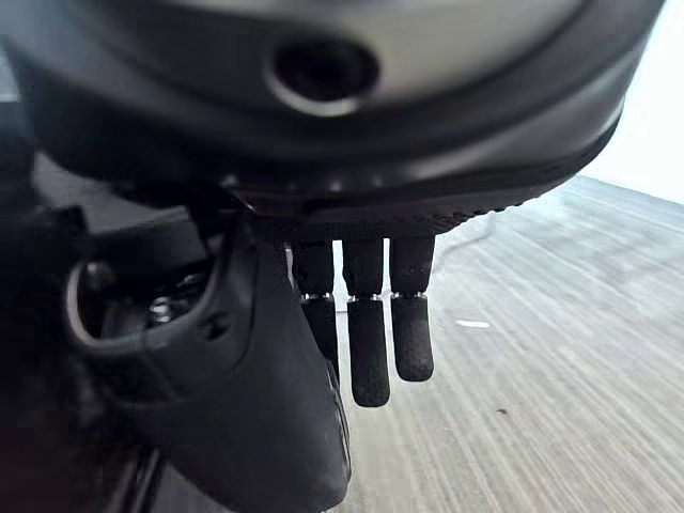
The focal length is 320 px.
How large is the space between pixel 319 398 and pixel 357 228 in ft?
0.15

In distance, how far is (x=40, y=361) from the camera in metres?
0.06

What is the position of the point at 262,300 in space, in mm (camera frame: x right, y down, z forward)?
(-15, 6, 63)

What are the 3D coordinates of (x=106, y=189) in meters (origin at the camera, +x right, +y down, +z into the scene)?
(-0.039, -0.013, 0.054)

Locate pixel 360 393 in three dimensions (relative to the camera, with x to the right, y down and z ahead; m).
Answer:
(0.008, 0.052, 0.134)

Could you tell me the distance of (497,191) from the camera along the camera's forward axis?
63mm

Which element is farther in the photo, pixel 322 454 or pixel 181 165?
pixel 322 454

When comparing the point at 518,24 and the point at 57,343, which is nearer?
the point at 518,24

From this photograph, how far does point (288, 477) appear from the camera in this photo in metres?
0.07

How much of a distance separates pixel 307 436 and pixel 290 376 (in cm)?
1.8

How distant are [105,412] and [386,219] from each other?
0.242ft

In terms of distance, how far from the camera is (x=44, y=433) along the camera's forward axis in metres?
0.06

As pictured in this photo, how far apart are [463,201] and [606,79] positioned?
0.089 ft

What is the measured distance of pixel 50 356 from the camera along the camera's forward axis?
62 mm

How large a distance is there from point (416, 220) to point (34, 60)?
0.07 metres

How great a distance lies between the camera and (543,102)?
0.05m

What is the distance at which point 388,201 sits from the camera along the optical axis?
0.202 ft

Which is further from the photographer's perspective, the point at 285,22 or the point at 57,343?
the point at 57,343

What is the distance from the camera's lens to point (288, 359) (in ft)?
0.23

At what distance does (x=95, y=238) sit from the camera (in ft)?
0.17

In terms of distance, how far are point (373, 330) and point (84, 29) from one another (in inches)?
4.87
